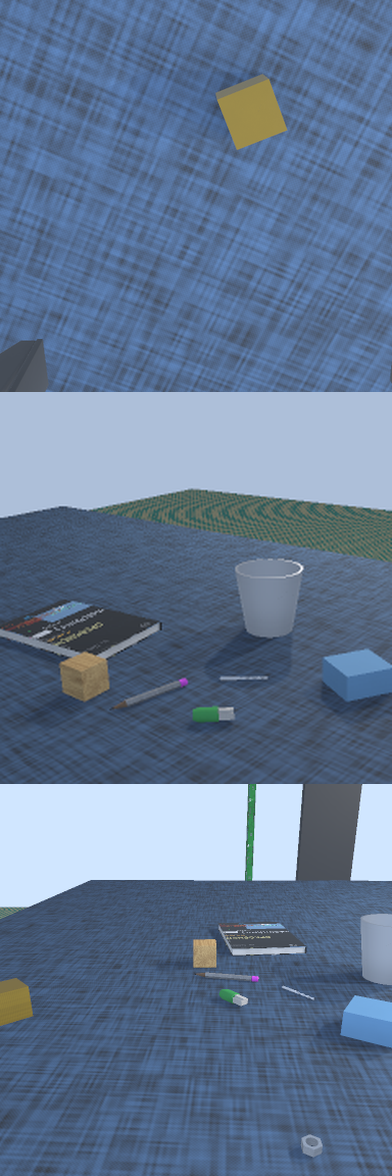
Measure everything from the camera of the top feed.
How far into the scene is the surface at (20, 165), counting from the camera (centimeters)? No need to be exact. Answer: around 43cm
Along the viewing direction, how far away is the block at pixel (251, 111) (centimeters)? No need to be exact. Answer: around 38cm
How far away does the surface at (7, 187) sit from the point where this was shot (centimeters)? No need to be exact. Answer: around 43cm
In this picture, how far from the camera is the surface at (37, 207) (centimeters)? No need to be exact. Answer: around 44cm
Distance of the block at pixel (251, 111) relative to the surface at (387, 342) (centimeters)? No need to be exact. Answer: around 25cm
